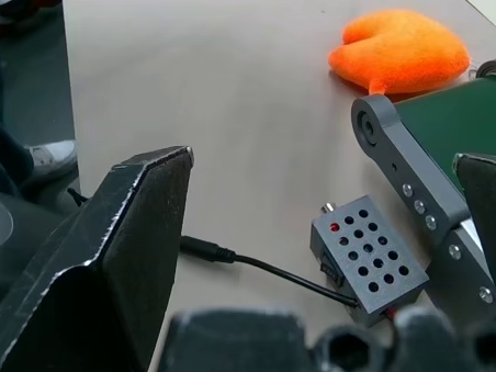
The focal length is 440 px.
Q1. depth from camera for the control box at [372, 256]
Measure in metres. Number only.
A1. 0.225

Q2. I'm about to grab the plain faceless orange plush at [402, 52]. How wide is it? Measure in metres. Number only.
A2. 0.103

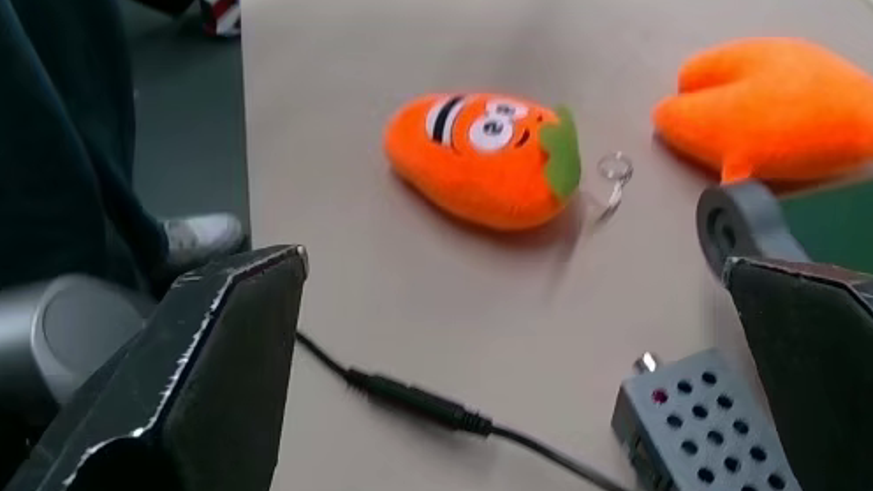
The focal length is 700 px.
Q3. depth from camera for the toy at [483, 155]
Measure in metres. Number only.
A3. 0.292

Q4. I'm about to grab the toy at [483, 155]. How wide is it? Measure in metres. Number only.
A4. 0.061

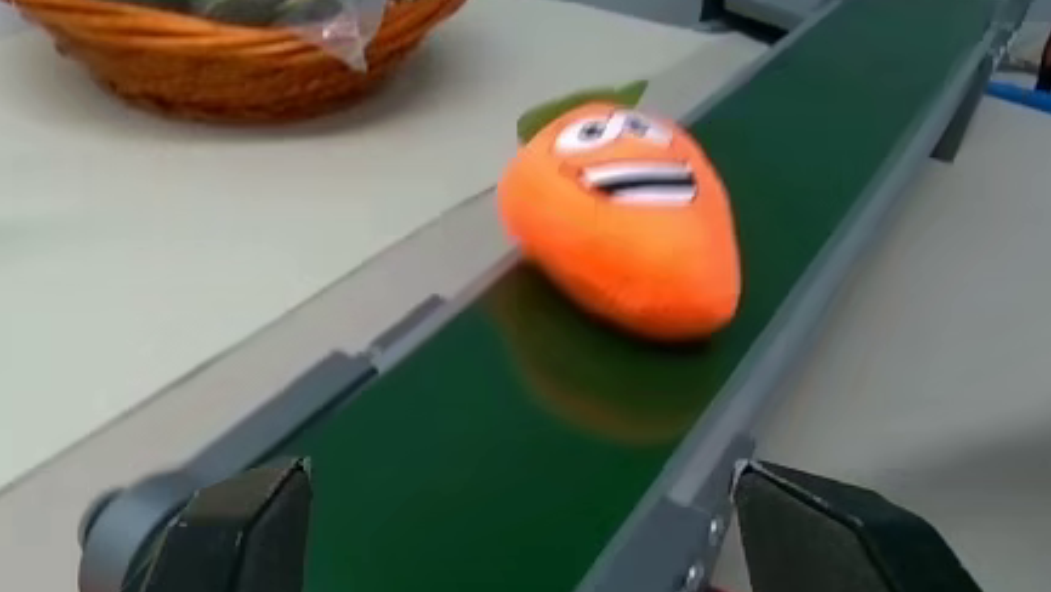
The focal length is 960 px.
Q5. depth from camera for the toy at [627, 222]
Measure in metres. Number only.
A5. 0.259

